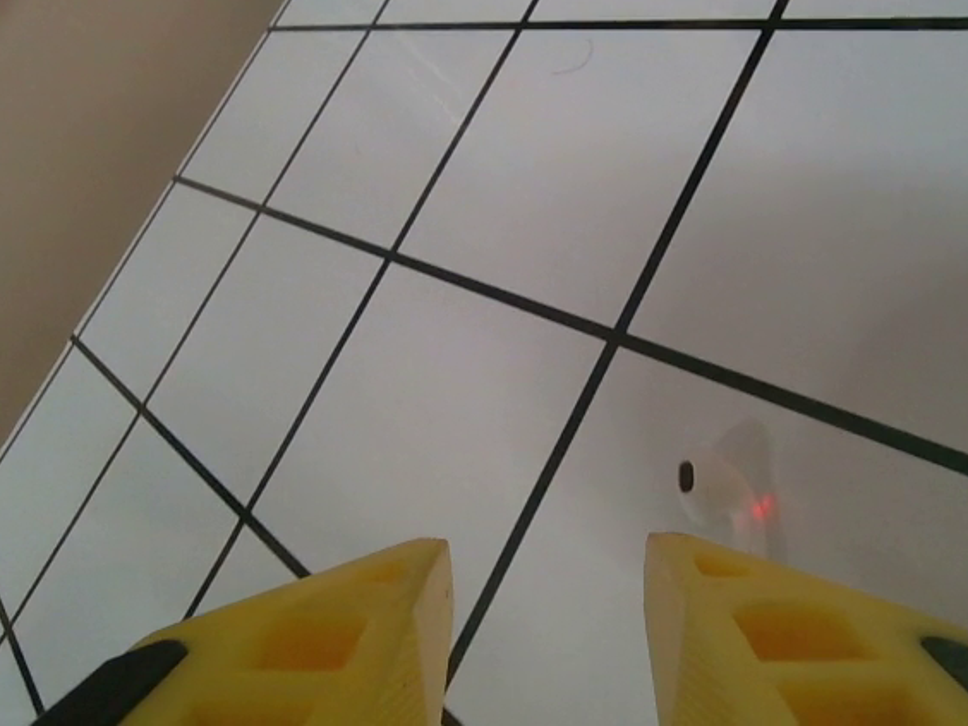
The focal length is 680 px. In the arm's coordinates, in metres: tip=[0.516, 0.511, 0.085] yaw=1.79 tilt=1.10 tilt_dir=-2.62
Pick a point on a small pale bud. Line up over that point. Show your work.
Small pale bud: pixel (726, 486)
Where the gripper would land: (701, 624)
Gap right in the image ≈ 0.010 m
Gap up in the image ≈ 0.026 m
Image right, in the arm's axes = (cos(yaw), sin(yaw)) = (cos(1.79), sin(1.79)) = (-0.217, 0.976)
Image up, in the arm's axes = (-sin(yaw), cos(yaw)) = (-0.976, -0.217)
Move = gap right × image right + gap up × image up = 0.010 × (-0.217, 0.976) + 0.026 × (-0.976, -0.217) = (-0.028, 0.004) m
New position = tip + move = (0.516, 0.511) + (-0.028, 0.004) = (0.488, 0.515) m
Length of the move = √((-0.028)² + 0.004²) = 0.028 m
Lined up to begin with (within 0.02 m)? 0.028 ≥ 0.02, so no
